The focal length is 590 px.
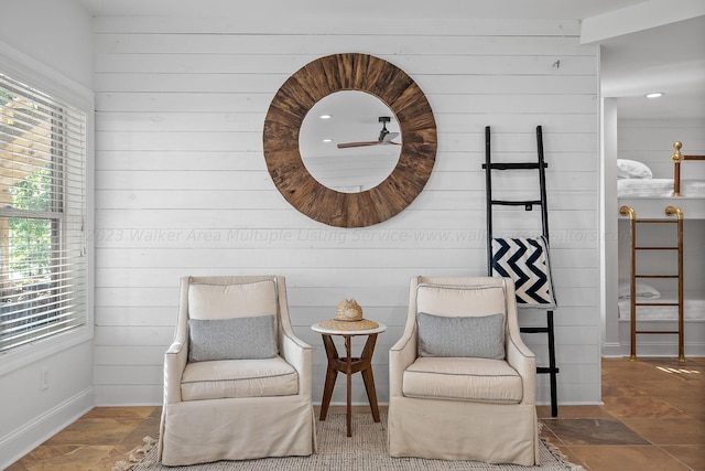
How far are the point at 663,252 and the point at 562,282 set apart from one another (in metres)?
2.83

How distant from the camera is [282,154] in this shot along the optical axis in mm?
3941

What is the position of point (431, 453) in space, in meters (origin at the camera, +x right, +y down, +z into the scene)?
(0.40, 1.11, 3.00)

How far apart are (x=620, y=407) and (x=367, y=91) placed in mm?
2714

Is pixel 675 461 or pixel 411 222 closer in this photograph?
pixel 675 461

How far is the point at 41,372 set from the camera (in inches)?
130

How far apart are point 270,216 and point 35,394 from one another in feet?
5.64

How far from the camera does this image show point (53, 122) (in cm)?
352

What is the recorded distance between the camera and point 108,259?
396cm

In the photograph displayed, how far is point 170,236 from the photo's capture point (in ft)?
13.0

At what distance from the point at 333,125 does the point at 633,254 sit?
3.28 metres

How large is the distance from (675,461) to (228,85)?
343cm

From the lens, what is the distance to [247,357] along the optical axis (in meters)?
3.29

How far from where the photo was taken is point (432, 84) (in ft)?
13.0

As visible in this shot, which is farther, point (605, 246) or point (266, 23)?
point (605, 246)

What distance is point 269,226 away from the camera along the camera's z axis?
398 cm

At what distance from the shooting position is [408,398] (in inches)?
119

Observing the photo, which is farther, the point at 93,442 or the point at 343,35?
the point at 343,35

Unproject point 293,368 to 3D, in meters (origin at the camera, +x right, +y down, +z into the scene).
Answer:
(-0.31, 0.70, 3.08)

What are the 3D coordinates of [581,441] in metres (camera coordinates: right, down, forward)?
(1.28, 1.16, 3.30)

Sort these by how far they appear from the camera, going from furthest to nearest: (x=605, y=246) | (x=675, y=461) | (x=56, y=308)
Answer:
(x=605, y=246), (x=56, y=308), (x=675, y=461)

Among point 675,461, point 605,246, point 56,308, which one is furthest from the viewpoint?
point 605,246

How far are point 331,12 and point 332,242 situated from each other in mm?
1509
